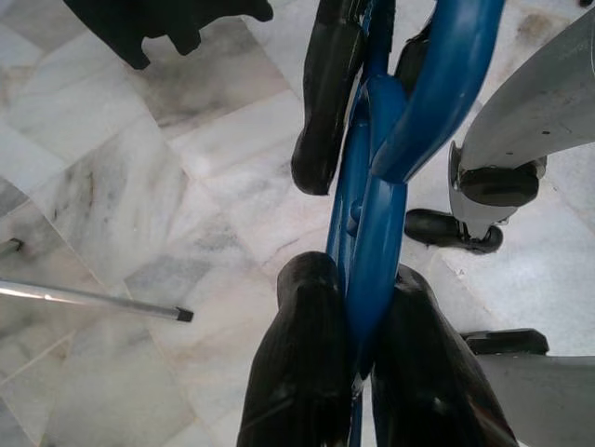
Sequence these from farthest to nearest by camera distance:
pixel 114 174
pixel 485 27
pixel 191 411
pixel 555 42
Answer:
pixel 114 174, pixel 191 411, pixel 555 42, pixel 485 27

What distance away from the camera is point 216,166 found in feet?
2.842

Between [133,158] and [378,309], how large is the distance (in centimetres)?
94.6

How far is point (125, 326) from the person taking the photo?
815mm

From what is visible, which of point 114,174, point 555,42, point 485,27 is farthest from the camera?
point 114,174

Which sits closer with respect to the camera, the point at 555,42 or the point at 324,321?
the point at 324,321

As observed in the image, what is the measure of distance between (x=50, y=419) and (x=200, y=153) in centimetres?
65.9

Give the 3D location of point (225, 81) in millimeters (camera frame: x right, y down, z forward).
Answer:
(-191, -350, 912)

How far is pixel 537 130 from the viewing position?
0.300 m

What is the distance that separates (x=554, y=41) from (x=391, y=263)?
282mm

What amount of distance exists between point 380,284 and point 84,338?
0.935 metres

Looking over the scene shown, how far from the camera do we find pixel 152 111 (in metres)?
0.917

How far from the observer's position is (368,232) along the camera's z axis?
0.219 ft

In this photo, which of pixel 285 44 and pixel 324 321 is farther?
pixel 285 44

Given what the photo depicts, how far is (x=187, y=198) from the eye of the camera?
0.858 meters

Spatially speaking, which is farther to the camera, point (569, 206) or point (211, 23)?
point (211, 23)

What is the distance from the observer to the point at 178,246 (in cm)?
83.7

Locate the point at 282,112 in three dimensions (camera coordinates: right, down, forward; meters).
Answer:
(-0.051, -0.264, 0.877)

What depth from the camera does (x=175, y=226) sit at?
2.782 ft

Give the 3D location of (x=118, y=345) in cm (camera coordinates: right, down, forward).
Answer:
(-40.1, 25.7, 81.0)

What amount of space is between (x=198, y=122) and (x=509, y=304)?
79.2cm

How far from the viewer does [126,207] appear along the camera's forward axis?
2.868ft

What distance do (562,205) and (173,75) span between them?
3.082 feet
